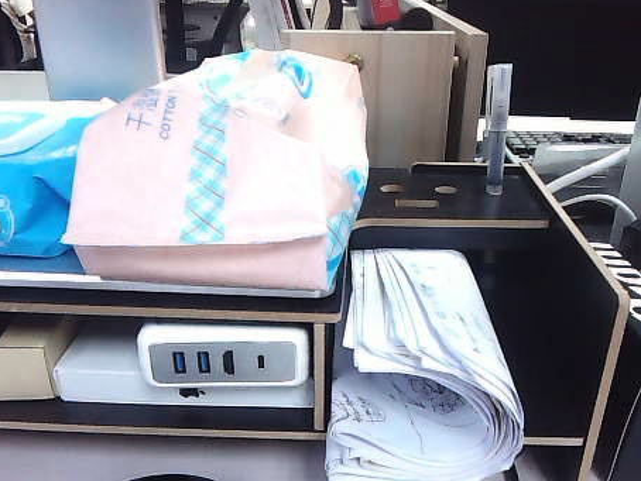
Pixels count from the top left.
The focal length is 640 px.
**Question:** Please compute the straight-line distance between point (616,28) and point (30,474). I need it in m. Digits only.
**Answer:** 0.655

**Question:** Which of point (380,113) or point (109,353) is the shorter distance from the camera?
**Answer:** point (109,353)

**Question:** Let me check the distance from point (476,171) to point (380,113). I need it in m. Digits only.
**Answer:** 0.081

